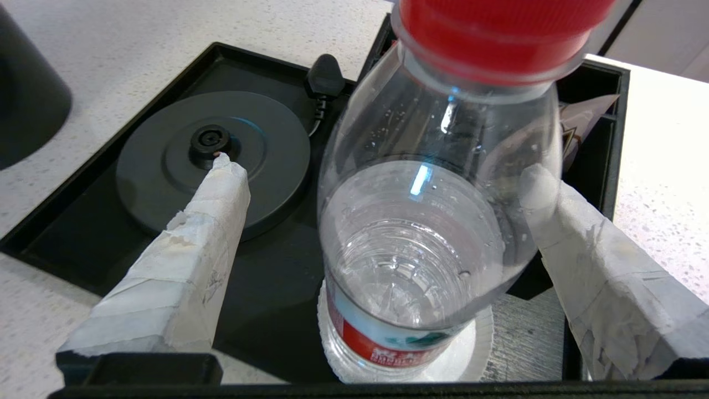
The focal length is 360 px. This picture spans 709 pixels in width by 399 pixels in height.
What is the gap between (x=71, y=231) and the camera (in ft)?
0.73

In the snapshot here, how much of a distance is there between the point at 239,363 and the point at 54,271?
12.1 centimetres

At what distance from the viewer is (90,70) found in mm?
311

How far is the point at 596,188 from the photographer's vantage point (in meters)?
0.21

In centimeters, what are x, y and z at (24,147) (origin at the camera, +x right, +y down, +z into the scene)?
(-23.7, -4.0, 25.2)

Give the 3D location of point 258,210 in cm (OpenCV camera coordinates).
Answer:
(-6.1, 0.4, 22.1)

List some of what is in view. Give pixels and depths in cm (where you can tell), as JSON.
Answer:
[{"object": "white coaster", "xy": [476, 355], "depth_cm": 18.3}, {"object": "clear water bottle", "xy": [438, 221]}]

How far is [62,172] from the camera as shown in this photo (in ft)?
0.82

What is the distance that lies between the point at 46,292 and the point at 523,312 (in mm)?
276

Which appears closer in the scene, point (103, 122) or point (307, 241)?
point (307, 241)

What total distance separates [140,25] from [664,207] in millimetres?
490

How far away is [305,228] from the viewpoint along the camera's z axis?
0.764ft

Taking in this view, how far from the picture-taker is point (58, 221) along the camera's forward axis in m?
0.23

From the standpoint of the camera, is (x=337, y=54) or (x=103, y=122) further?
(x=337, y=54)

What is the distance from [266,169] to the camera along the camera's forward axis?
23.6cm

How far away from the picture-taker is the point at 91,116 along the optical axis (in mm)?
281

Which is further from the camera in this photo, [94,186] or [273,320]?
[94,186]

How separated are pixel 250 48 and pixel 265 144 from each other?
0.15 m
